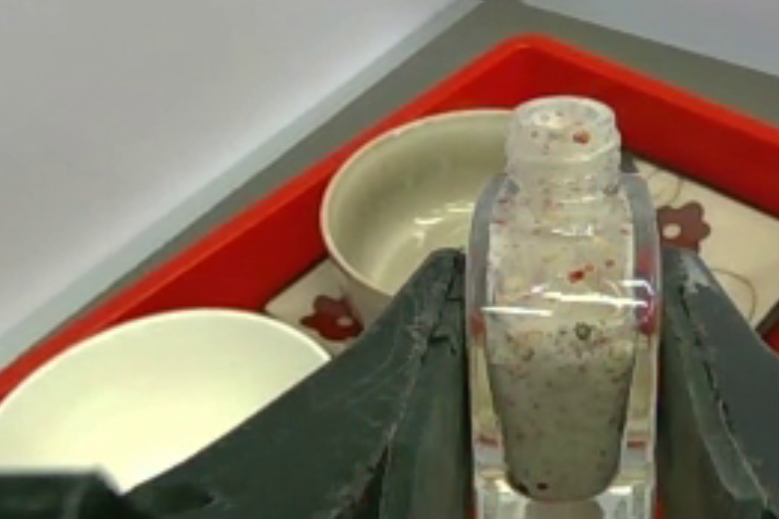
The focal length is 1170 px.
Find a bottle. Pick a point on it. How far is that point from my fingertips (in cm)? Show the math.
Where the fingertips would meet: pixel (565, 280), depth ≈ 14.9 cm
Bottle: pixel (565, 249), depth ≈ 12.5 cm
Ahead = object depth − fingertip depth = 12.5 − 14.9 = -2.4 cm
Right of the fingertips ≈ 0.0 cm
Down from the fingertips ≈ -0.6 cm
Straight-line distance = √(ahead² + right² + down²) = √((-2.4)² + 0.0² + (-0.6)²) = 2.5 cm
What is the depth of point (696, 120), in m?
0.626
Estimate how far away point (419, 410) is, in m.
0.098
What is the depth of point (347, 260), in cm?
54.8
